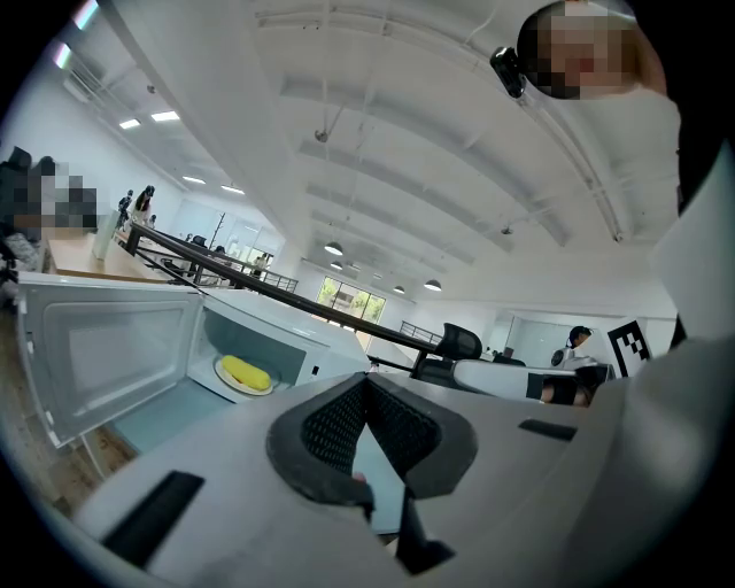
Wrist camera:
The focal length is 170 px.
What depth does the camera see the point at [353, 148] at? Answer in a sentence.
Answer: The camera is separated from the point at [353, 148] by 2.82 meters.
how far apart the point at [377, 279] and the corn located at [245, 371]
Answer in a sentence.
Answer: As the crow flies, the point at [377, 279] to the corn located at [245, 371] is 6.19 meters.
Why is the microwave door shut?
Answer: It isn't; the door is open.
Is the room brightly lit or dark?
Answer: Brightly lit
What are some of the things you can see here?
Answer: A microwave, a yellow item on a plate, a gripper, an office chair, ceiling lights and people
